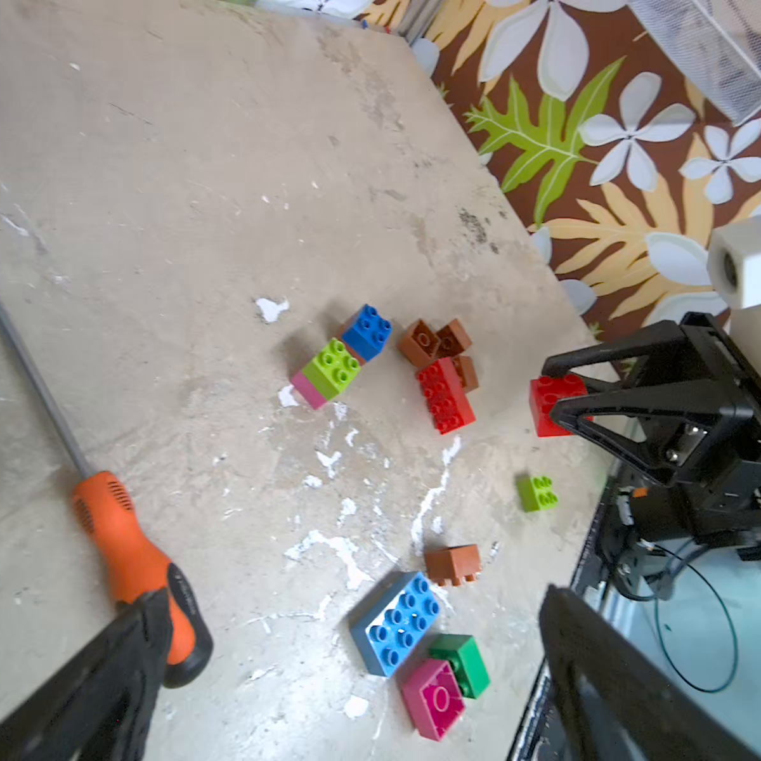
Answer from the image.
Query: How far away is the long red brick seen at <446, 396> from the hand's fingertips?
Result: 32.2cm
